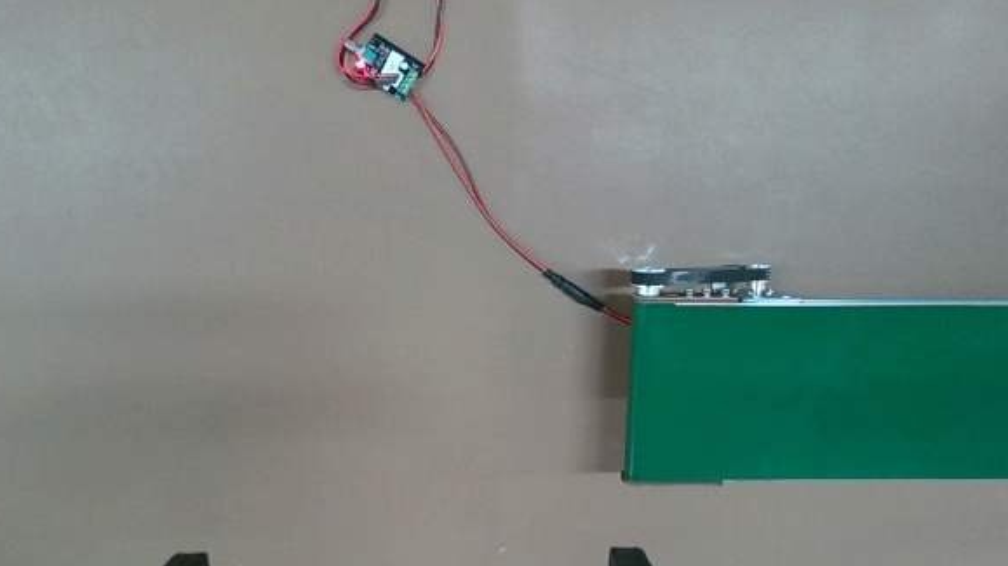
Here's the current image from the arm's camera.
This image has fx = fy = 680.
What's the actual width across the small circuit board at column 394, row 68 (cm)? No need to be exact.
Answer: 3 centimeters wide.
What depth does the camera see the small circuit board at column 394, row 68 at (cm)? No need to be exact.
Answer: 55 centimeters or so.
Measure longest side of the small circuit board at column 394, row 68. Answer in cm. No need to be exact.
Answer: 5 centimeters or so.
